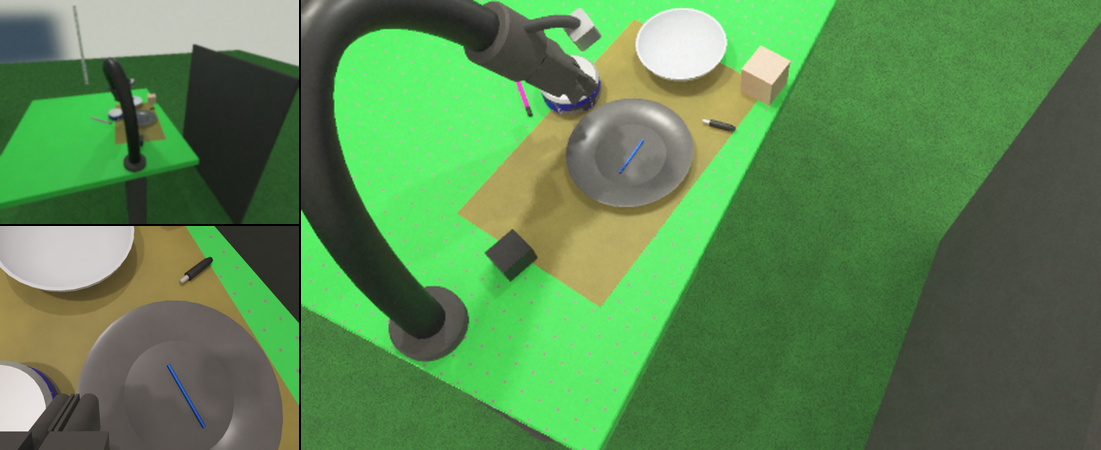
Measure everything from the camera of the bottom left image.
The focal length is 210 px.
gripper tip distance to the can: 7cm
